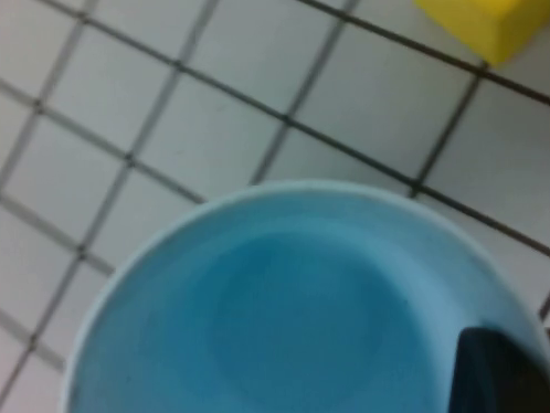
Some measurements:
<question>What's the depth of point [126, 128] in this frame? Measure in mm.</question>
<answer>246</answer>
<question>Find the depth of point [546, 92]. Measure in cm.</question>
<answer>20.4</answer>
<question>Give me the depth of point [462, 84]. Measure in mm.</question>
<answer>214</answer>
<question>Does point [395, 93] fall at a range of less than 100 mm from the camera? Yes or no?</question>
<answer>no</answer>
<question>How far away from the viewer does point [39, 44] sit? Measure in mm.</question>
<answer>262</answer>
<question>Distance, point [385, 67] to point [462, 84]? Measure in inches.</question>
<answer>1.0</answer>
